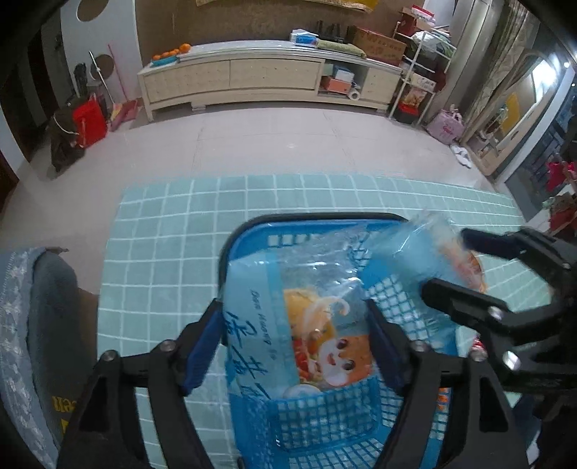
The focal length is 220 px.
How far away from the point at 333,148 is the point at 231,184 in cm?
90.7

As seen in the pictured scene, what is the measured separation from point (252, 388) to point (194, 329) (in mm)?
39

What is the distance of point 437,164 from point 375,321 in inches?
62.08

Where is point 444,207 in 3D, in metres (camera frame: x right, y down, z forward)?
(0.322, -0.071, 0.384)

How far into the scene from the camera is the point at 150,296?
0.784 ft

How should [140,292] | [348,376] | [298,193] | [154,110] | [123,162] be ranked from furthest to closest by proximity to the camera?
[154,110], [123,162], [298,193], [140,292], [348,376]

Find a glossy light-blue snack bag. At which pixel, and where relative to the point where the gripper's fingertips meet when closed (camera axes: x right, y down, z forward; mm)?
[289, 325], offset (-1, 1, -40)

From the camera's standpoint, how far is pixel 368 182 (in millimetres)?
377

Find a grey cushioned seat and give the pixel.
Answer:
[32, 325]

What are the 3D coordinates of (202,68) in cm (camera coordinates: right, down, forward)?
(-50.4, -97.3, 88.5)

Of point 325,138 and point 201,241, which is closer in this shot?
point 201,241

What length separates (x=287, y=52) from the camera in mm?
909

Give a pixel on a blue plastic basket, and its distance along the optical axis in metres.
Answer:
(325,408), 0.204 metres

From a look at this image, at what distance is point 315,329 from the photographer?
0.09 meters

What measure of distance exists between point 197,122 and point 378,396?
4.631 feet

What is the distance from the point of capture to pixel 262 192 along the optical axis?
0.34 m

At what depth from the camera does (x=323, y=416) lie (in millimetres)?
199

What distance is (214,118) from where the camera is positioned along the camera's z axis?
111.1cm

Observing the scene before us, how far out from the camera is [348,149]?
1.10 metres

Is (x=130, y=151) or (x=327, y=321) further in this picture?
(x=130, y=151)

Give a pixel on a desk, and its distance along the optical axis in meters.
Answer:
(162, 224), 0.289 meters
